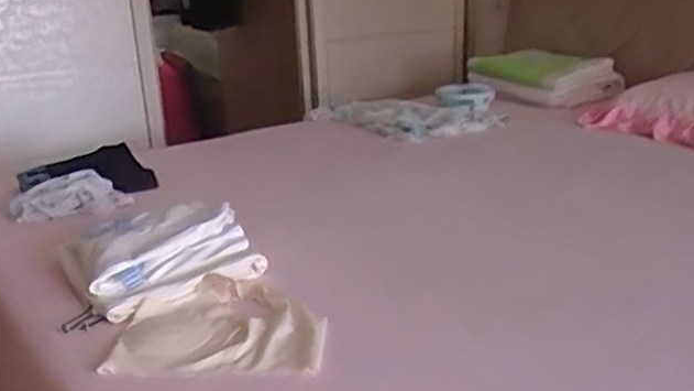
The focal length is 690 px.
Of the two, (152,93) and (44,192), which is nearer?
(44,192)

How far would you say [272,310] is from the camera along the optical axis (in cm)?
94.8

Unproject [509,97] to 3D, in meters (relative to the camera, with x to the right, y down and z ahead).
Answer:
(0.526, -0.316, 2.226)

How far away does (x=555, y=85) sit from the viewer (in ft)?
6.70

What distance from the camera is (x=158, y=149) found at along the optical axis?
7.534ft

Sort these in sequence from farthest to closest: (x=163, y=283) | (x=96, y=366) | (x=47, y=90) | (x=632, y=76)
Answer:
(x=632, y=76), (x=47, y=90), (x=163, y=283), (x=96, y=366)

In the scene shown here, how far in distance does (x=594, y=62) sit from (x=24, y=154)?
5.739 feet

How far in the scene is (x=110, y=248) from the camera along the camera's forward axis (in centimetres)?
102.9

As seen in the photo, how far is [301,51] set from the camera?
252.1 cm

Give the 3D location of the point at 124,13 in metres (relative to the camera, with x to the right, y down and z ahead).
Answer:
(-0.658, -0.538, 2.079)

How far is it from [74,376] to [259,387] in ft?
0.79

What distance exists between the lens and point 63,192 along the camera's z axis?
139.2 centimetres

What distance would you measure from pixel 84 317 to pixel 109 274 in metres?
0.07

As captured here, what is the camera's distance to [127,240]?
1.06m

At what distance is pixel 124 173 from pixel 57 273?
473 mm

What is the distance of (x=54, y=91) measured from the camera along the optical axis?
6.675ft

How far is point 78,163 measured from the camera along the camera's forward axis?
1534 mm

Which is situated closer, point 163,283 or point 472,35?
point 163,283

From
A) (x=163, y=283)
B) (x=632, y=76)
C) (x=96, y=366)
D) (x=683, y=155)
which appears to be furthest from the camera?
(x=632, y=76)

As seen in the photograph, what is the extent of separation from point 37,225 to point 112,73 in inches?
34.24

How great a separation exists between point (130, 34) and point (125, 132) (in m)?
0.29

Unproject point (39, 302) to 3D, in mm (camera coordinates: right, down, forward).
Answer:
(-446, 155, 1017)

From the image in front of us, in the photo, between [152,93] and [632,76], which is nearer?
[152,93]
